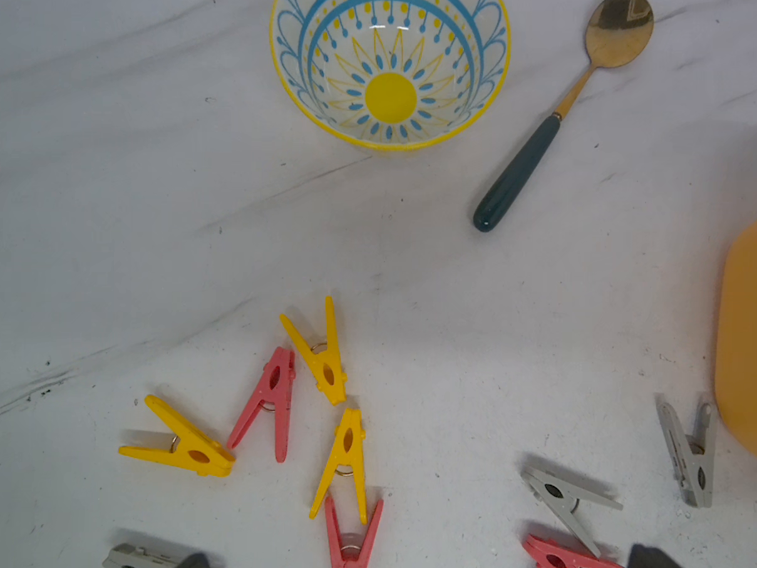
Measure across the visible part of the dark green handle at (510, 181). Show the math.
Real size ≈ 8.6 cm
Edges: (478, 229), (556, 115)
Size in pixels = √((556 - 478)² + (229 - 115)²) = 138 px
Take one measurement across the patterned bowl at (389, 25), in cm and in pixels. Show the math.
Real size ≈ 11.9 cm
Edges: (272, 50), (509, 50)
Size in pixels = 509 - 272 = 237 px
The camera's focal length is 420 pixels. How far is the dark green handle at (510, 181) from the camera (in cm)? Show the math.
Depth = focal length · real size / size in pixels = 420 · 8.6 / 138 = 26.2 cm
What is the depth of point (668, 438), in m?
0.244
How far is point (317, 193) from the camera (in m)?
0.250
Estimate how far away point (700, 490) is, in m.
0.234
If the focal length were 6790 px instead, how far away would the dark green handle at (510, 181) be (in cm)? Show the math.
Depth = focal length · real size / size in pixels = 6790 · 8.6 / 138 = 423.1 cm
